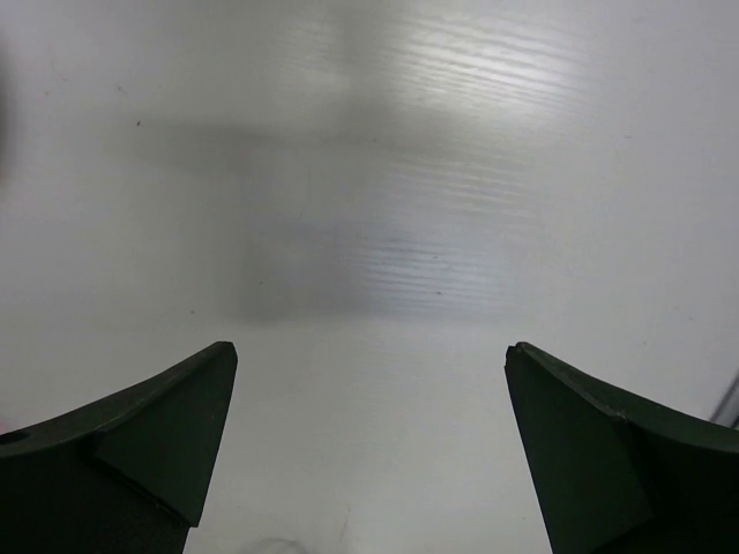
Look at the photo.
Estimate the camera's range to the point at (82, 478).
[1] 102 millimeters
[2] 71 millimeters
2
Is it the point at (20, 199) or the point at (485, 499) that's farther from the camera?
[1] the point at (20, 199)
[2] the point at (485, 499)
2
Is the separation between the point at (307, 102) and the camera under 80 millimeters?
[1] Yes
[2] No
2
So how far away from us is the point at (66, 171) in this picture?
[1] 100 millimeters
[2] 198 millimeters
2
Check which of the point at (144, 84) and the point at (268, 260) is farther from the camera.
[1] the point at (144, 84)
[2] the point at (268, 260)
2
